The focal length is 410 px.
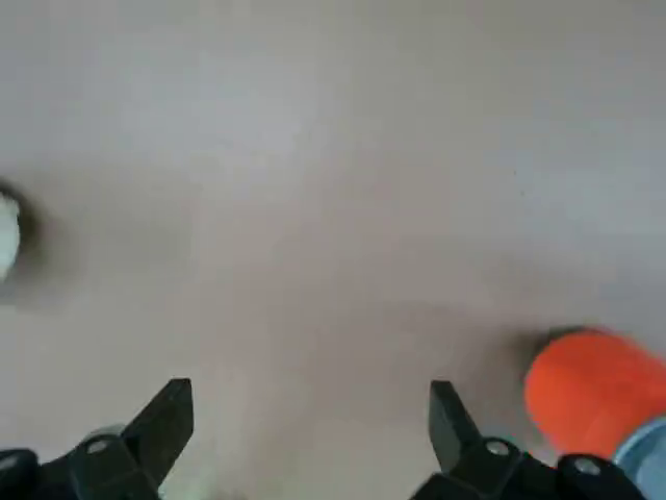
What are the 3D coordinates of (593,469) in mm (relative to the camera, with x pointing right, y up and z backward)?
(58, -48, -90)

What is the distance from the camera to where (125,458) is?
0.09 meters

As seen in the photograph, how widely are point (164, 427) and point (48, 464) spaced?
0.03 m

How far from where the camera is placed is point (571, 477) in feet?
0.29

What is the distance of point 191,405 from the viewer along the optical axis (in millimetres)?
145

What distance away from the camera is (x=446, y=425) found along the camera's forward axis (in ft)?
0.38

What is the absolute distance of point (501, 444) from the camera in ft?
0.31

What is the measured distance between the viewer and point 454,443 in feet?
0.36

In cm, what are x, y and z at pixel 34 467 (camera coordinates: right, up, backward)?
(-7.2, -5.1, -9.7)

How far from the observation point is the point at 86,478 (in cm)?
8.3

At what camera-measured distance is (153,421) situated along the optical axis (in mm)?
114

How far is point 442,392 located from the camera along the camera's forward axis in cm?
12.8

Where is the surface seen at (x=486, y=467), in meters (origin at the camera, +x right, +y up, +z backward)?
(0.034, -0.048, -0.090)
